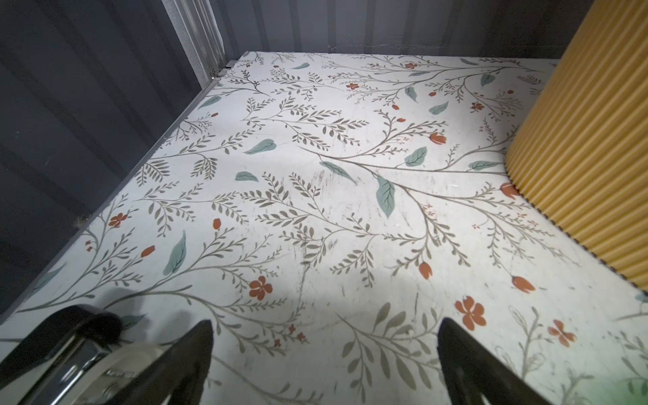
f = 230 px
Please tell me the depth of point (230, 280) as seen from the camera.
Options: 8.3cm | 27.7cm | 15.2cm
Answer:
15.2cm
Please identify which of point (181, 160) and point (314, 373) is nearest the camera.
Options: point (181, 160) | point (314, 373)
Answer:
point (314, 373)
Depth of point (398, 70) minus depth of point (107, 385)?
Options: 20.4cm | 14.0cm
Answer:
20.4cm
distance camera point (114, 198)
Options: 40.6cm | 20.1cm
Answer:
20.1cm
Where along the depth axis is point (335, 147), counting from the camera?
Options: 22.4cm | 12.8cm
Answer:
22.4cm
